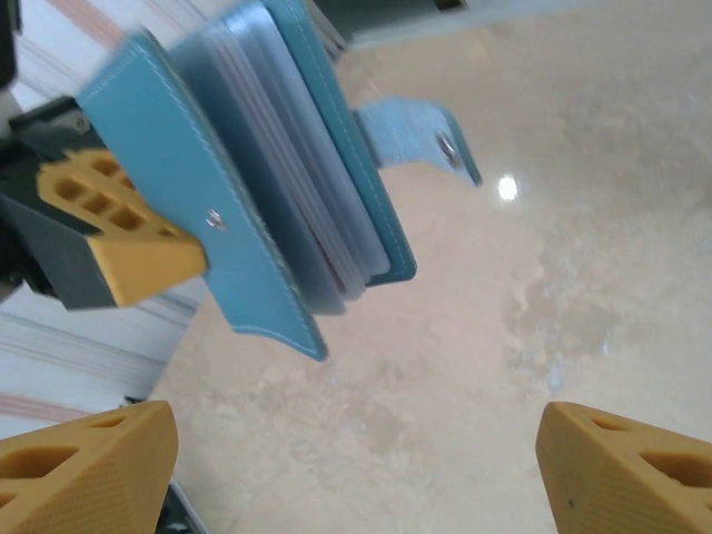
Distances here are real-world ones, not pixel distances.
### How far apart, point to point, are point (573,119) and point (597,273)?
Around 16.6 cm.

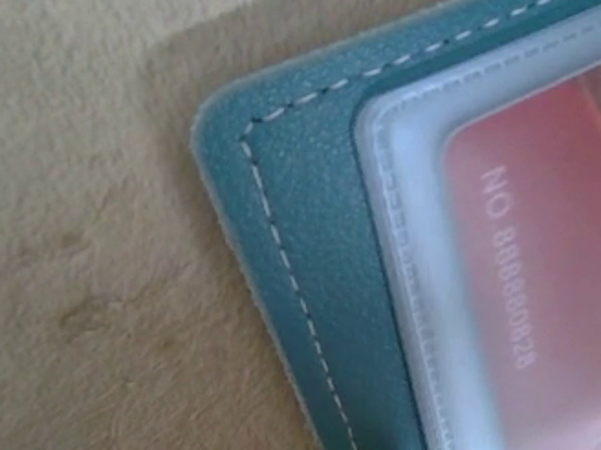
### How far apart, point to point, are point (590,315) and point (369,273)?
Around 3.0 cm.

